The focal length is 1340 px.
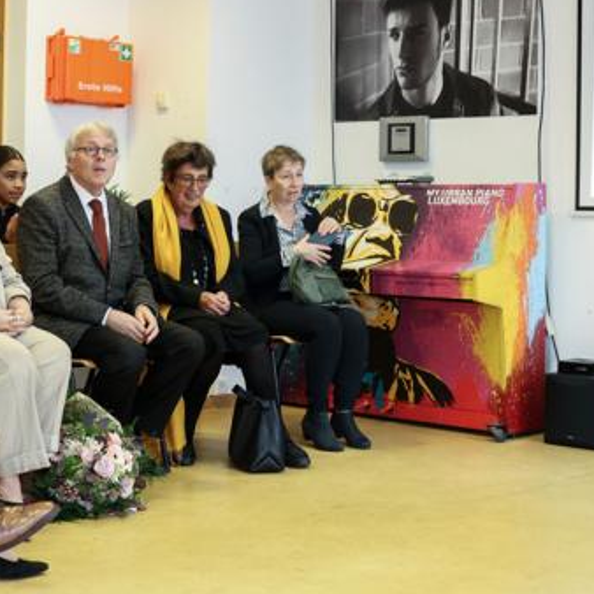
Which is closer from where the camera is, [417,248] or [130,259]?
[130,259]

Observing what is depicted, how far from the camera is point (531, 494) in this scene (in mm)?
4841

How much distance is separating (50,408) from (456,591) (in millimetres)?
1372

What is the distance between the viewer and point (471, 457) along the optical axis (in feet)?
18.2

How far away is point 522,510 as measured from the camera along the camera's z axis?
4578 mm

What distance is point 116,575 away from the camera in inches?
144

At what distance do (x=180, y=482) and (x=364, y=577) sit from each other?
1.35 meters

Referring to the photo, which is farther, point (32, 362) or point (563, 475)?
point (563, 475)

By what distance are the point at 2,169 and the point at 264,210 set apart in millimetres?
1108

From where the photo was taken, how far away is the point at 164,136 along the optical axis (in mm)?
6772

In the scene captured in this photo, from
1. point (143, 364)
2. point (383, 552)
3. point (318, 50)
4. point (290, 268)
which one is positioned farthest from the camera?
point (318, 50)

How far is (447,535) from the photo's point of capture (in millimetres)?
4202

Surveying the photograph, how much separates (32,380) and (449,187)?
9.13 ft

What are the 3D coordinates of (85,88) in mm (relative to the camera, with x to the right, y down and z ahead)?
(-1053, -1035, 6600)

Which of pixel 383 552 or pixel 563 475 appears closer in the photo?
pixel 383 552

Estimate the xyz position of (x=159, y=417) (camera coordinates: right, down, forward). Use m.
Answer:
(-0.50, 0.43, 4.90)

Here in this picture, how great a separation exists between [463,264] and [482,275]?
0.12m

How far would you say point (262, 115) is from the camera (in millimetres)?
6909

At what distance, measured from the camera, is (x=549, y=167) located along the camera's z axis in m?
6.29

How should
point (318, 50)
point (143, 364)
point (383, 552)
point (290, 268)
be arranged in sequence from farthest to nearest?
point (318, 50) → point (290, 268) → point (143, 364) → point (383, 552)

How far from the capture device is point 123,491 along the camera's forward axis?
4.30 m

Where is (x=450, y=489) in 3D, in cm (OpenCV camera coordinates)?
(55, 69, 490)

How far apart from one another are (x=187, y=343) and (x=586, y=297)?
217cm
